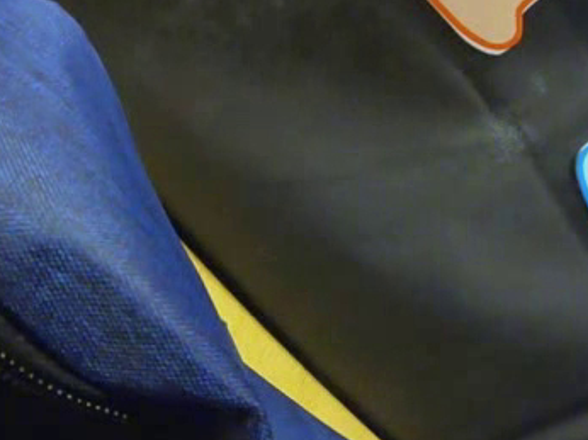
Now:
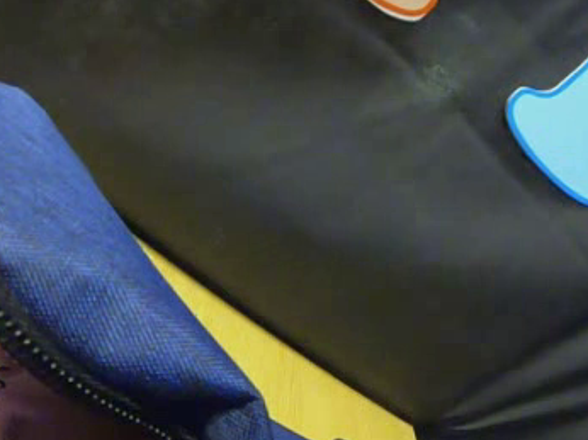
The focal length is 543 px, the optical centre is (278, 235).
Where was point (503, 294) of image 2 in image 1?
[541, 352]
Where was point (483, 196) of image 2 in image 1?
[538, 246]
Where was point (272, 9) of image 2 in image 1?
[354, 23]
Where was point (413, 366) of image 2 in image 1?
[433, 413]
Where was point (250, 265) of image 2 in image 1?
[286, 284]
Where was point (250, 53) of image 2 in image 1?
[325, 66]
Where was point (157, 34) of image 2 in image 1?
[234, 34]
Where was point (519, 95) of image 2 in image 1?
out of view
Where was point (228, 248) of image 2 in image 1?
[267, 263]
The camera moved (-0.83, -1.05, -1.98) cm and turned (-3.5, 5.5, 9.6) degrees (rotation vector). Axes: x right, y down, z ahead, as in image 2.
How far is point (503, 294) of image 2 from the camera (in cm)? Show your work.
In image 1: (541, 352)
Lens distortion: too large to triangulate
Estimated depth ≈ 55.7 cm
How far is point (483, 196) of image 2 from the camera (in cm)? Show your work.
In image 1: (538, 246)
Lens distortion: too large to triangulate
Estimated depth ≈ 50.7 cm
